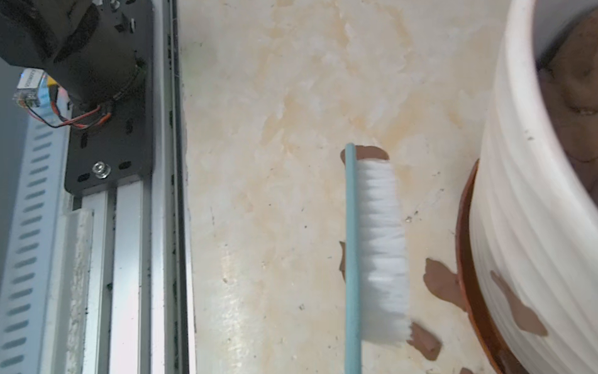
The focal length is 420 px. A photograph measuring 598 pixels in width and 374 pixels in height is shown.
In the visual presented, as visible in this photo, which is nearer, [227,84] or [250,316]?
[250,316]

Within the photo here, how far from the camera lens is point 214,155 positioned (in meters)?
0.348

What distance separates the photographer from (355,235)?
0.366ft

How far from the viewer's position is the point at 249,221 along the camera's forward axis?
1.043ft

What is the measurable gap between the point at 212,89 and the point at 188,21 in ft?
0.299

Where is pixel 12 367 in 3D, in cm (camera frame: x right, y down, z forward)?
(-19.3, 11.2, 32.3)

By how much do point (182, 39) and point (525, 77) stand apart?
362mm

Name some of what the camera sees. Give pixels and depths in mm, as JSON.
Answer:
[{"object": "brush", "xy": [376, 240], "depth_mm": 112}]

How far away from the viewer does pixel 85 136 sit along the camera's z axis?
0.377 meters

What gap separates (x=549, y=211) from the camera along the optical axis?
0.106m

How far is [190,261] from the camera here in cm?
32.1

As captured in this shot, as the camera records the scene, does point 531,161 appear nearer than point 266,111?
Yes

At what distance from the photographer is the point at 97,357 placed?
0.310 m

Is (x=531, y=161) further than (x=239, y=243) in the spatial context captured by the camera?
No

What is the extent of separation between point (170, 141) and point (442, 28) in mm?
246

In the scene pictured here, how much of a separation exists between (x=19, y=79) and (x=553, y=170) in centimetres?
48.4

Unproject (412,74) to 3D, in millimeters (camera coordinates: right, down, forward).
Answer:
(92, -85, 327)

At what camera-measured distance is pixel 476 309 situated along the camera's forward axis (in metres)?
0.231
